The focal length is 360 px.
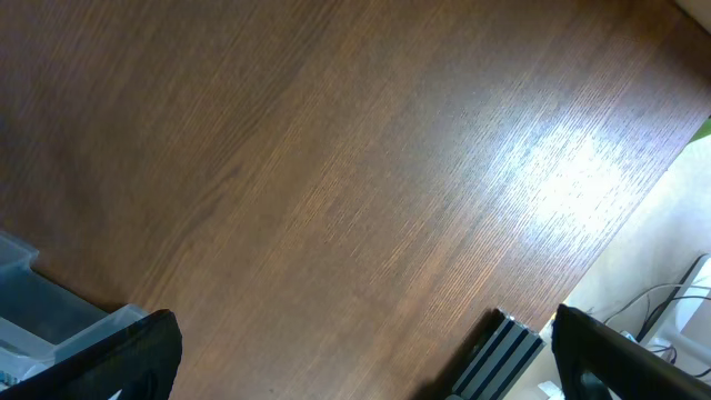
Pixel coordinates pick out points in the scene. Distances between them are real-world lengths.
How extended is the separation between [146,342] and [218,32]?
1.114 feet

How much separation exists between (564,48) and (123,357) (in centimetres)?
43.1

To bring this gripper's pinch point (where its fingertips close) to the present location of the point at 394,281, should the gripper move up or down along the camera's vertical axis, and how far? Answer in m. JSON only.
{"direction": "down", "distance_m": 0.057}

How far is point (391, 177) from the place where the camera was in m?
0.376

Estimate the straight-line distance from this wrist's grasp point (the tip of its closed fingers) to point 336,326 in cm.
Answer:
32.8

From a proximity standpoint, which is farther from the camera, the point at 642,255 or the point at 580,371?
the point at 642,255

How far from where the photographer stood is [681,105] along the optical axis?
0.376 m

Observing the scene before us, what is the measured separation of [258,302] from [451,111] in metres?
0.289

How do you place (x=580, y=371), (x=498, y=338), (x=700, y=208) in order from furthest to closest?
1. (x=700, y=208)
2. (x=498, y=338)
3. (x=580, y=371)

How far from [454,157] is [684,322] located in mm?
1446

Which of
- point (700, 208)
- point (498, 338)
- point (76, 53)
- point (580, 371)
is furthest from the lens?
point (700, 208)

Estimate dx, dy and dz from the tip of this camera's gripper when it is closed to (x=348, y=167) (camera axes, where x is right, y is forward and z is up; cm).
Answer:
(-0.4, 27.8, 6.7)

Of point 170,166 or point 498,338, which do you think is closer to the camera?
point 170,166

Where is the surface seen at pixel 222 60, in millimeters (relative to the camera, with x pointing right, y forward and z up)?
(-126, 348, 134)

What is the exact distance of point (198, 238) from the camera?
379 mm

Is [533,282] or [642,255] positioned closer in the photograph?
[533,282]

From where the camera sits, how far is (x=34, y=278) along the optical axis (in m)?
0.375

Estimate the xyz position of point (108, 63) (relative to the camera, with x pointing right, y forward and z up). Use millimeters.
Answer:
(-235, 344, 130)

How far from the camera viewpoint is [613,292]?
1.212m

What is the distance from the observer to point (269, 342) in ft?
1.325

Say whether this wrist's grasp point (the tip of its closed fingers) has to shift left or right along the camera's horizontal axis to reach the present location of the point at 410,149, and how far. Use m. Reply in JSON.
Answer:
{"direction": "right", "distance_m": 0.060}

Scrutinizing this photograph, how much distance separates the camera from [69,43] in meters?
0.339

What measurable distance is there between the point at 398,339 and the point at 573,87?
329mm

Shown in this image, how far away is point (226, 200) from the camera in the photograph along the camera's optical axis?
1.224ft

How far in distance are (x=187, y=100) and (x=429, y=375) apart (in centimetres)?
40.1

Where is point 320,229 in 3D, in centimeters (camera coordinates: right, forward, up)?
(-3.4, 38.3, -3.3)

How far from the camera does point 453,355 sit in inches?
16.41
